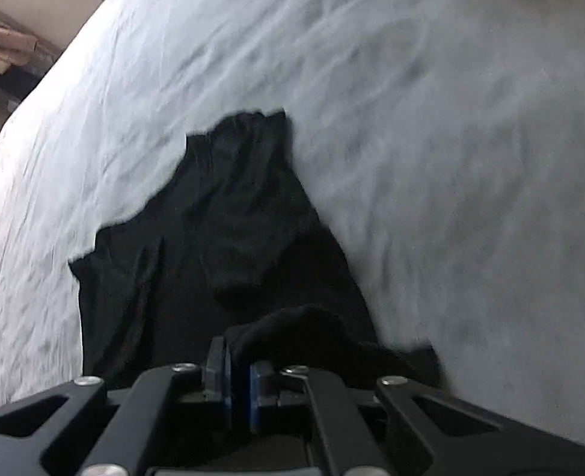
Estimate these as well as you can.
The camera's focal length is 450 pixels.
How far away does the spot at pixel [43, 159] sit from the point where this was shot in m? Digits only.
0.948

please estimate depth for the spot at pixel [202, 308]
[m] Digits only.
0.342

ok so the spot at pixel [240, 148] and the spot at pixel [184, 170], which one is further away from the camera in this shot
spot at pixel [184, 170]

